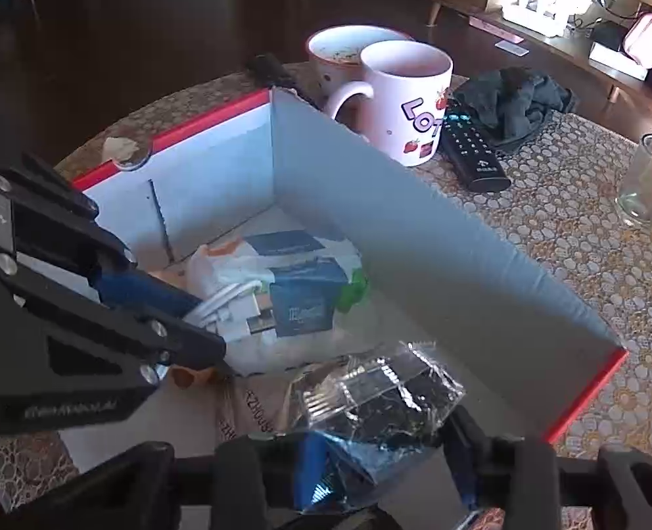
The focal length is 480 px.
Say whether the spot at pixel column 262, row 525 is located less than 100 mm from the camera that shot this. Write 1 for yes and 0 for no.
1

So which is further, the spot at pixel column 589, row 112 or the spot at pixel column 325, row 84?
spot at pixel column 589, row 112

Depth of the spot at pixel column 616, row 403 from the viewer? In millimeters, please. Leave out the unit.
280

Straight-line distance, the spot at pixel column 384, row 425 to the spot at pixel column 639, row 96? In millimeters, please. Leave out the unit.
1668

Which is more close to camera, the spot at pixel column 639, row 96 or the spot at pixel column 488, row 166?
spot at pixel column 488, row 166

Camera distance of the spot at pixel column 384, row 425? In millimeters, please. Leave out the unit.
118

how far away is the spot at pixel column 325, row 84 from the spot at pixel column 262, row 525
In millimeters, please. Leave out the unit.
472

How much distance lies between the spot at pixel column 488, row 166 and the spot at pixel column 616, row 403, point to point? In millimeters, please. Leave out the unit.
234

